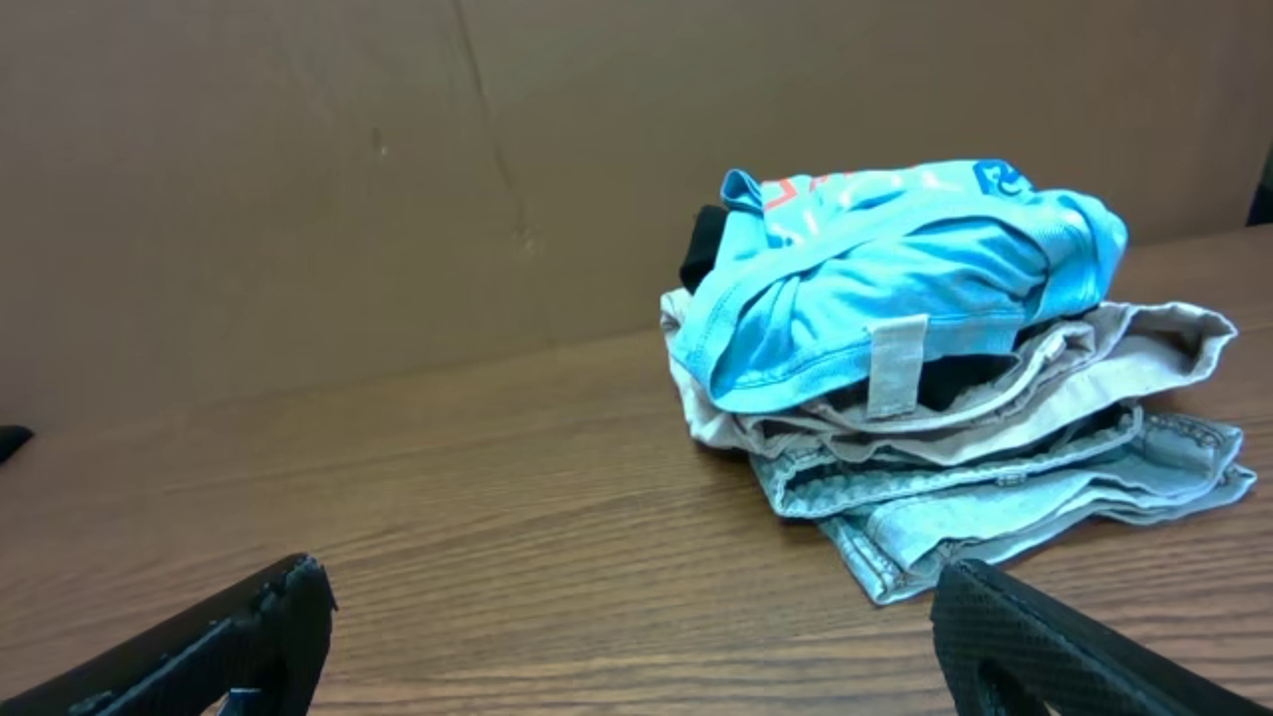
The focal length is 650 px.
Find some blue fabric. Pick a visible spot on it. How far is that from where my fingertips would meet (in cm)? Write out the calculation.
Where the fingertips would meet: pixel (629, 592), depth ≈ 9.5 cm
Blue fabric: pixel (935, 239), depth ≈ 30.6 cm
Ahead = object depth − fingertip depth = 30.6 − 9.5 = 21.1 cm
Right of the fingertips ≈ 14.6 cm
Down from the fingertips ≈ -9.0 cm
Total distance = √(ahead² + right² + down²) = √(21.1² + 14.6² + (-9.0)²) = 27.2 cm
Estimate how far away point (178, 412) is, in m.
0.704
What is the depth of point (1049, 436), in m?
0.313
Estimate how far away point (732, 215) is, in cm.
44.2
